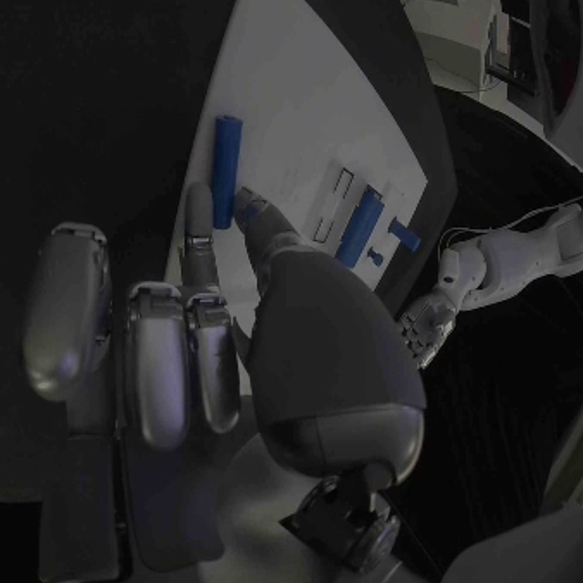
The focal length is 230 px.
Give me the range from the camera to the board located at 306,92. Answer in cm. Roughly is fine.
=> 13
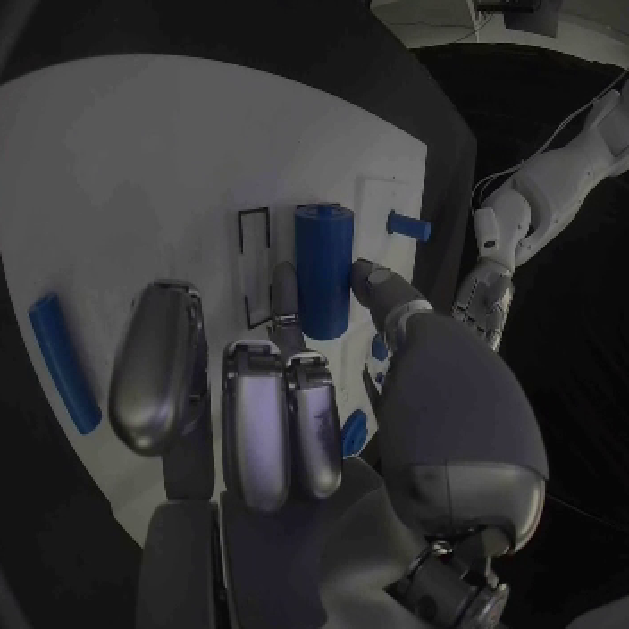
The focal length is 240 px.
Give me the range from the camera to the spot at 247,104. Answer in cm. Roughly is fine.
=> 11
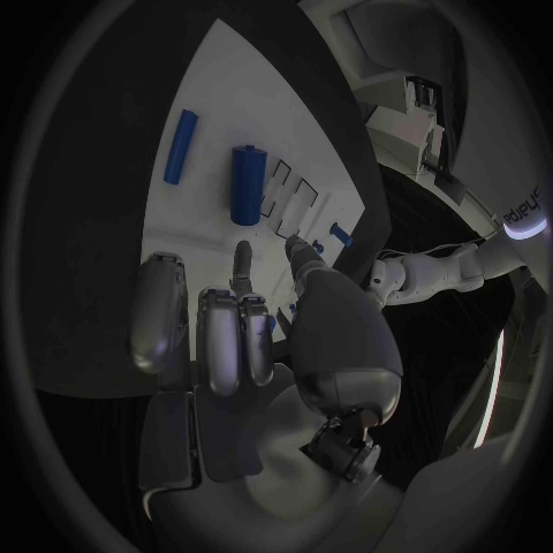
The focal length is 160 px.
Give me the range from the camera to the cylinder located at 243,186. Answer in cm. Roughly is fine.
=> 13
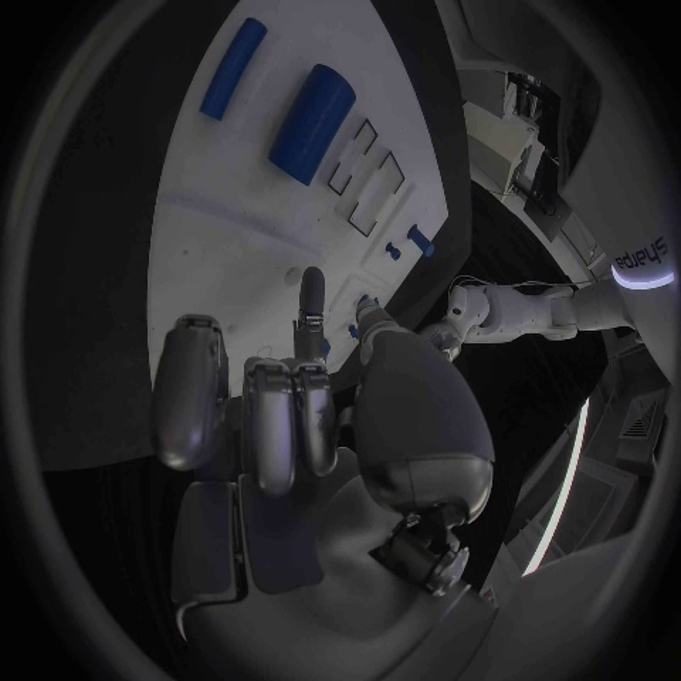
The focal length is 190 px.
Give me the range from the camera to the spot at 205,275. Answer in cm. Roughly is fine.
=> 12
